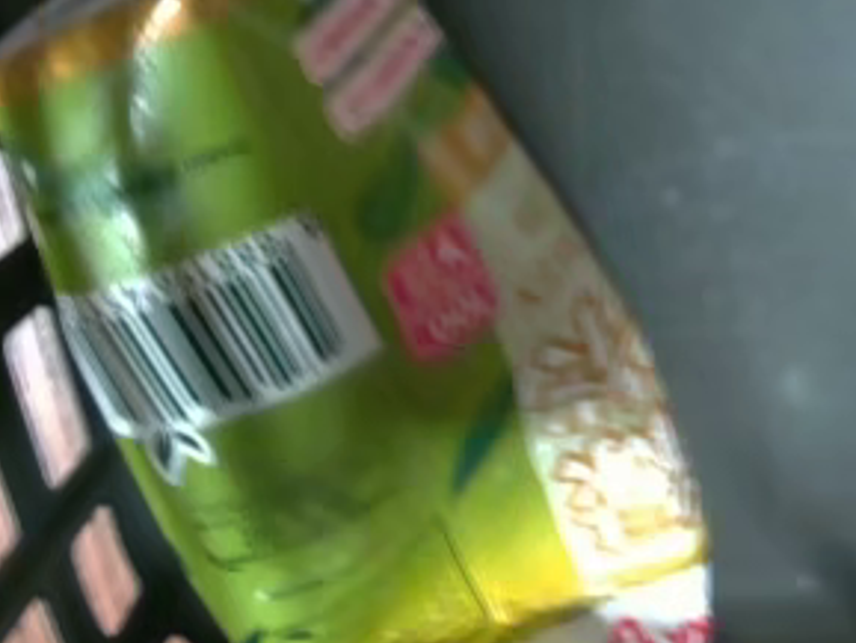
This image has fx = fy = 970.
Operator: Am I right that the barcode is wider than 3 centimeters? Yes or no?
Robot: No
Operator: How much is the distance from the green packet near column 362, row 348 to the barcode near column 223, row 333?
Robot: 1.6 centimeters
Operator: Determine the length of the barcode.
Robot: 3.1 centimeters
